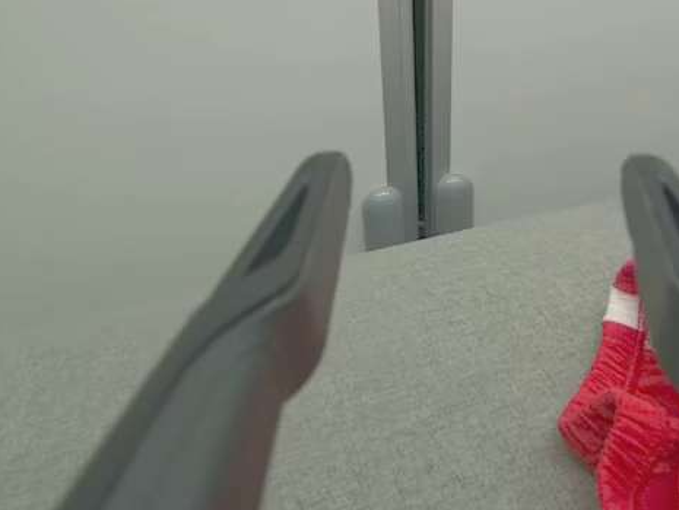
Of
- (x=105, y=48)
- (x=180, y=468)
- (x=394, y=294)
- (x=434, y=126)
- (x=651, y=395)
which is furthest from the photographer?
(x=434, y=126)

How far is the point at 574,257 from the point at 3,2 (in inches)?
16.96

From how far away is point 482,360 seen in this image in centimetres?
30.5

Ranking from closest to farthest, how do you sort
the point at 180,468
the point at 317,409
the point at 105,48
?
the point at 180,468 → the point at 317,409 → the point at 105,48

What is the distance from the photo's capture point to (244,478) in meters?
0.07

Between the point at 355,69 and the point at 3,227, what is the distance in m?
0.30

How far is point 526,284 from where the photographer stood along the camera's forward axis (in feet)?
1.14

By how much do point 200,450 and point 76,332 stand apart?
12.68 inches

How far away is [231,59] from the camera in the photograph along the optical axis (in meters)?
0.58

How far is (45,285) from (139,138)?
150 mm

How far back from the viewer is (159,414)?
73 mm

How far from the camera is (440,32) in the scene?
602 millimetres

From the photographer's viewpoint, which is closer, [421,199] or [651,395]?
[651,395]

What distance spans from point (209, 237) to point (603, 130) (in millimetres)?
390

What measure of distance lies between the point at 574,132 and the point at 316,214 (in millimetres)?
643

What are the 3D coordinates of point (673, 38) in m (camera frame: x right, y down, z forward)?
(0.329, -0.211, 0.640)

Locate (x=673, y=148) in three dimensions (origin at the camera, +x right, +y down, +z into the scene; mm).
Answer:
(357, -109, 712)

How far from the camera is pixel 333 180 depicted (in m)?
0.10

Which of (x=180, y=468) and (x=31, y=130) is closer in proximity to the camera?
(x=180, y=468)

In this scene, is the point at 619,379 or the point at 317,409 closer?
the point at 619,379

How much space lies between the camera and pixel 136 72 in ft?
1.89

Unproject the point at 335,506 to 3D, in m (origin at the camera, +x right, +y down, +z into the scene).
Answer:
(0.001, 0.082, 0.258)

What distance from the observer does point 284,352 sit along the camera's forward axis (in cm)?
8.3
